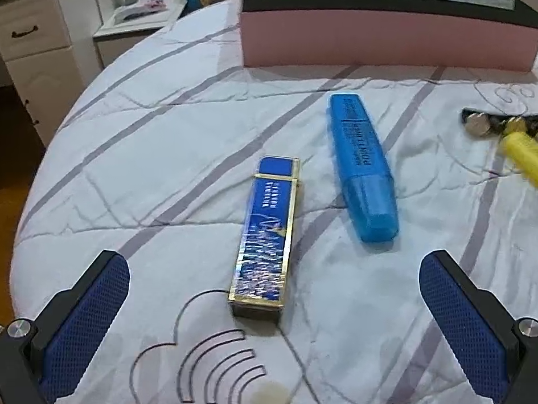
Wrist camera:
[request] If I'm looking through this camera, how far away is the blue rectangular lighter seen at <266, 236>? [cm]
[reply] 13.8 cm
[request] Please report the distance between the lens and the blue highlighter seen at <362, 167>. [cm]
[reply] 16.3 cm
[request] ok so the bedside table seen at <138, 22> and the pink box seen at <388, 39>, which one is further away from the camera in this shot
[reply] the bedside table
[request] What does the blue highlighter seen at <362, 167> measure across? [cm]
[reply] 2.6 cm
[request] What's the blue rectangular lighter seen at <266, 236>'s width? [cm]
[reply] 2.0 cm
